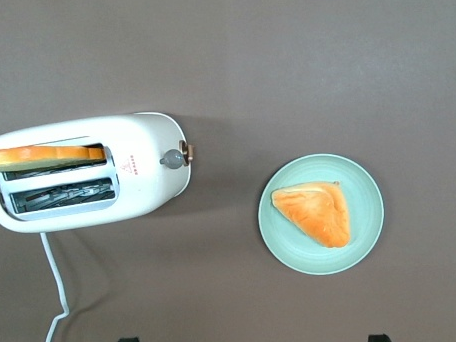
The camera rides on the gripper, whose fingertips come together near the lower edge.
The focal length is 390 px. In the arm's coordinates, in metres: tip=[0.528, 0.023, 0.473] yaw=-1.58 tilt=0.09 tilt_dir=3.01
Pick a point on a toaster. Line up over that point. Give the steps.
Toaster: pixel (138, 174)
Where the gripper would land: (280, 171)
Gap right in the picture ~ -0.166 m
Gap up in the picture ~ 0.020 m
Picture right, in the arm's axes = (cos(yaw), sin(yaw)) = (cos(-1.58), sin(-1.58)) = (-0.009, -1.000)
Picture up, in the arm's axes = (-sin(yaw), cos(yaw)) = (1.000, -0.009)
Move = gap right * picture right + gap up * picture up = -0.166 * (-0.009, -1.000) + 0.020 * (1.000, -0.009) = (0.021, 0.166) m
Goal = tip + move = (0.528, 0.023) + (0.021, 0.166) = (0.549, 0.189) m
Distance to move = sqrt(0.021**2 + 0.166**2) = 0.167 m
Lined up already (within 0.02 m)? 0.167 >= 0.02, so no
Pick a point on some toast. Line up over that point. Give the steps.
Toast: pixel (33, 158)
Where the gripper would land: (280, 171)
Gap right in the picture ~ -0.246 m
Gap up in the picture ~ 0.049 m
Picture right, in the arm's axes = (cos(yaw), sin(yaw)) = (cos(-1.58), sin(-1.58)) = (-0.009, -1.000)
Picture up, in the arm's axes = (-sin(yaw), cos(yaw)) = (1.000, -0.009)
Move = gap right * picture right + gap up * picture up = -0.246 * (-0.009, -1.000) + 0.049 * (1.000, -0.009) = (0.051, 0.246) m
Goal = tip + move = (0.528, 0.023) + (0.051, 0.246) = (0.579, 0.269) m
Distance to move = sqrt(0.051**2 + 0.246**2) = 0.251 m
Lined up already (within 0.02 m)? 0.251 >= 0.02, so no
